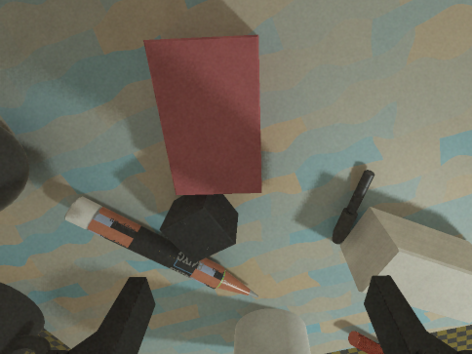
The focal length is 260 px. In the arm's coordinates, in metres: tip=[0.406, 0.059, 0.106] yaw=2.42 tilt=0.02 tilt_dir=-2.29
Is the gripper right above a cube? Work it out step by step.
Cube: at (201, 225)
Going straight down, the gripper lands at: (257, 218)
Gap right in the picture ≈ -0.031 m
Gap up in the picture ≈ 0.020 m (as if seen from straight overhead; perspective puts the point's pixel below the landing spot)
Picture right, in the arm's axes = (cos(yaw), sin(yaw)) = (cos(2.42), sin(2.42)) = (-0.751, 0.661)
Picture up, in the arm's axes = (-sin(yaw), cos(yaw)) = (-0.661, -0.751)
Move = gap right * picture right + gap up * picture up = -0.031 * (-0.751, 0.661) + 0.020 * (-0.661, -0.751) = (0.010, -0.036) m
New position = tip + move = (0.406, 0.059) + (0.010, -0.036) = (0.416, 0.023) m
Length of the move = sqrt(0.010^2 + (-0.036)^2) = 0.037 m
Lined up (within 0.02 m)? 0.037 >= 0.02, so no
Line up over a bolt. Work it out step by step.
Bolt: at (367, 346)
Going straight down, the gripper lands at: (257, 218)
Gap right in the picture ≈ 0.092 m
Gap up in the picture ≈ -0.126 m
Picture right, in the arm's axes = (cos(yaw), sin(yaw)) = (cos(2.42), sin(2.42)) = (-0.751, 0.661)
Picture up, in the arm's axes = (-sin(yaw), cos(yaw)) = (-0.661, -0.751)
Move = gap right * picture right + gap up * picture up = 0.092 * (-0.751, 0.661) + (-0.126) * (-0.661, -0.751) = (0.014, 0.155) m
New position = tip + move = (0.406, 0.059) + (0.014, 0.155) = (0.420, 0.214) m
Length of the move = sqrt(0.014^2 + 0.155^2) = 0.156 m
Lined up already (within 0.02 m)? 0.156 >= 0.02, so no
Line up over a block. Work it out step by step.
Block: at (422, 265)
Going straight down, the gripper lands at: (257, 218)
Gap right in the picture ≈ 0.090 m
Gap up in the picture ≈ -0.002 m
Picture right, in the arm's axes = (cos(yaw), sin(yaw)) = (cos(2.42), sin(2.42)) = (-0.751, 0.661)
Picture up, in the arm's axes = (-sin(yaw), cos(yaw)) = (-0.661, -0.751)
Move = gap right * picture right + gap up * picture up = 0.090 * (-0.751, 0.661) + (-0.002) * (-0.661, -0.751) = (-0.066, 0.061) m
New position = tip + move = (0.406, 0.059) + (-0.066, 0.061) = (0.340, 0.120) m
Length of the move = sqrt((-0.066)^2 + 0.061^2) = 0.090 m
Lined up already (within 0.02 m)? 0.090 >= 0.02, so no
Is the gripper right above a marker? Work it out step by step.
Marker: at (150, 245)
Going straight down, the gripper lands at: (257, 218)
Gap right in the picture ≈ -0.071 m
Gap up in the picture ≈ -0.010 m
Picture right, in the arm's axes = (cos(yaw), sin(yaw)) = (cos(2.42), sin(2.42)) = (-0.751, 0.661)
Picture up, in the arm's axes = (-sin(yaw), cos(yaw)) = (-0.661, -0.751)
Move = gap right * picture right + gap up * picture up = -0.071 * (-0.751, 0.661) + (-0.010) * (-0.661, -0.751) = (0.060, -0.039) m
New position = tip + move = (0.406, 0.059) + (0.060, -0.039) = (0.466, 0.020) m
Length of the move = sqrt(0.060^2 + (-0.039)^2) = 0.072 m
Lined up (within 0.02 m)? 0.072 >= 0.02, so no
